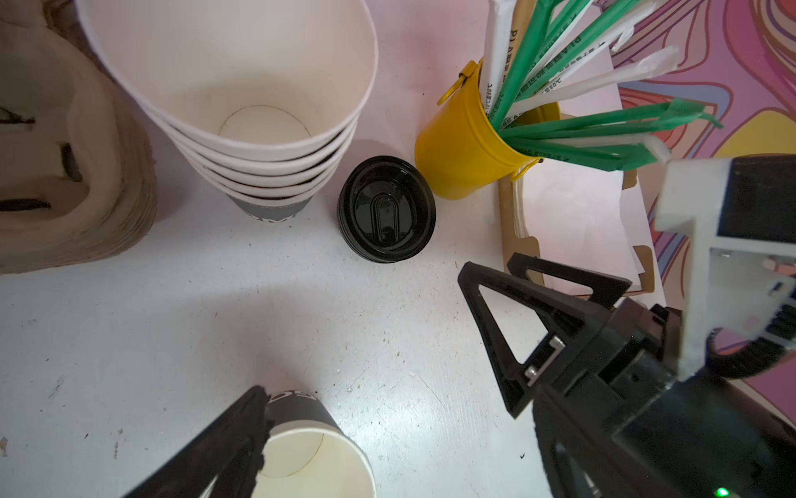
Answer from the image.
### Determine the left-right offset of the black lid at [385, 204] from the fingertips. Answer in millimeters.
12 millimeters to the left

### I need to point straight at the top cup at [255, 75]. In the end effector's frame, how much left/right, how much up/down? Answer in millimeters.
83 millimeters to the left / 97 millimeters up

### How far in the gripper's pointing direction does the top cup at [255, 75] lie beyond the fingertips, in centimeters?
12.4 centimeters

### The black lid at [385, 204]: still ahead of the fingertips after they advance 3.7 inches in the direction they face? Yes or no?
Yes

